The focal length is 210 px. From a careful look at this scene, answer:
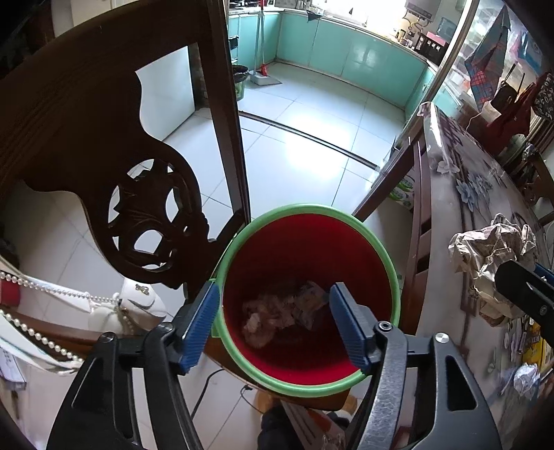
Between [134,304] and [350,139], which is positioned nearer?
[134,304]

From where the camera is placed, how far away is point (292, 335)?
390mm

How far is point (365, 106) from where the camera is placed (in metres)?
1.733

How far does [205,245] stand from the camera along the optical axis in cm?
35.3

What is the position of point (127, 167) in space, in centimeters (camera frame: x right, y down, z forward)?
(-14.3, -5.9, 16.6)

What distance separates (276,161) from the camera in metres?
1.214

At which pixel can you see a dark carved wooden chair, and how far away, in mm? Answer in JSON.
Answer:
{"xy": [103, 137], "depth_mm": 129}

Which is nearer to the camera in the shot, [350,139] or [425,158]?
[425,158]

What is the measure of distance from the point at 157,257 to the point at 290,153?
3.804 ft

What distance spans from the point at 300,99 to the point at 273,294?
1742mm

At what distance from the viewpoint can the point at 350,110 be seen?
5.367 feet

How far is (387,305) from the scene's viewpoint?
24.4 cm

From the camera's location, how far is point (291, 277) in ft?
1.395

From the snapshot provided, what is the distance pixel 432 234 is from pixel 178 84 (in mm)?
1508

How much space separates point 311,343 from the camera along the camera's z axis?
0.377m

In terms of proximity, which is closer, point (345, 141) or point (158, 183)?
point (158, 183)

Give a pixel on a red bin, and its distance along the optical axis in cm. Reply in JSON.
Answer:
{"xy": [304, 239], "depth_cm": 32.7}

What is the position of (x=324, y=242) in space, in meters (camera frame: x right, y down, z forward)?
(0.079, 0.024, 0.325)

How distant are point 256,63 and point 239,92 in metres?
0.512
